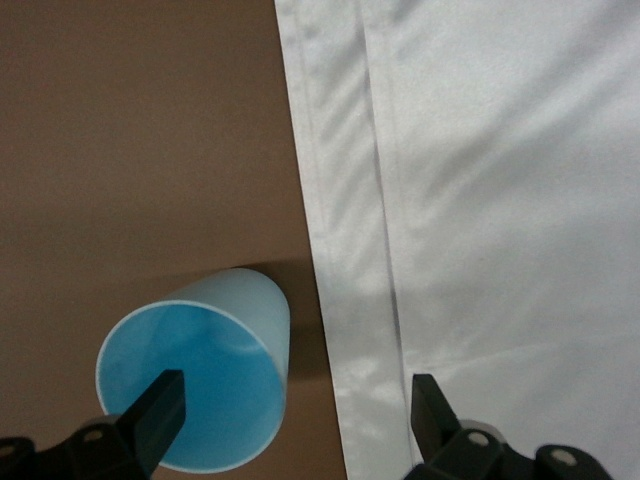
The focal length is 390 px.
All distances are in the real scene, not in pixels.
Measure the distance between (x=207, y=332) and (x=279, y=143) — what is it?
0.12 meters

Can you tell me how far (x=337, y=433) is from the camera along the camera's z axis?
0.25 m

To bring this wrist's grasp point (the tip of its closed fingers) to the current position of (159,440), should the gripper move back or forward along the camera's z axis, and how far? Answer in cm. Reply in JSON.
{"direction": "back", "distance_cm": 3.5}

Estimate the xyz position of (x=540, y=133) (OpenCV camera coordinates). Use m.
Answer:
(0.113, -0.058, 0.200)

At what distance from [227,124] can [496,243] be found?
161 mm

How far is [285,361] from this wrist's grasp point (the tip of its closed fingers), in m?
0.01

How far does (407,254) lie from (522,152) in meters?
0.08

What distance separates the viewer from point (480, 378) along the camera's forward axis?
23.1 centimetres

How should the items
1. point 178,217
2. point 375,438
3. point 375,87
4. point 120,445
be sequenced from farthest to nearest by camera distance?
point 375,438
point 178,217
point 375,87
point 120,445

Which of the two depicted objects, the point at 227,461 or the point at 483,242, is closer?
the point at 227,461

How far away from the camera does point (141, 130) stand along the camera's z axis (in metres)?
0.21

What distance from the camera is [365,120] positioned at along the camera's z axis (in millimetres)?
204

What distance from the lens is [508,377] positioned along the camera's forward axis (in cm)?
23.0

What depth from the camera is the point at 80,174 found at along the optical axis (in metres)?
0.22

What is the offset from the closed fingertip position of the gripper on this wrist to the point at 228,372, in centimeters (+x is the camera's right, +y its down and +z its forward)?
(-4.4, 1.1, 5.7)

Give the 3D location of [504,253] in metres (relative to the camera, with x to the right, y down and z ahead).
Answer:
(0.101, 0.005, 0.214)

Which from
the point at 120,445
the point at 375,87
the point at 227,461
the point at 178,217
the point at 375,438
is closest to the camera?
the point at 120,445

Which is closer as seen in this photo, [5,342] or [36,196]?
[36,196]

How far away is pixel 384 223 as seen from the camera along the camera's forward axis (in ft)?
0.71

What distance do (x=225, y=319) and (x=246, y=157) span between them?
0.10m

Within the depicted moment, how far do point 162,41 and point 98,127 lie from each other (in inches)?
2.33

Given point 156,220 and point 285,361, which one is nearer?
point 285,361

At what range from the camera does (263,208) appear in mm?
218

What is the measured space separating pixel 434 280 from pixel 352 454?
0.13 metres

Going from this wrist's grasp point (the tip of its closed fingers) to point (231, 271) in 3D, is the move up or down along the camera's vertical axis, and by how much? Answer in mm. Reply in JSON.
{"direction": "up", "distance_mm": 47}

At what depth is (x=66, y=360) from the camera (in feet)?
0.81

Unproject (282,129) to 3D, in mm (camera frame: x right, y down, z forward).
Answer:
(-22, -62, 209)
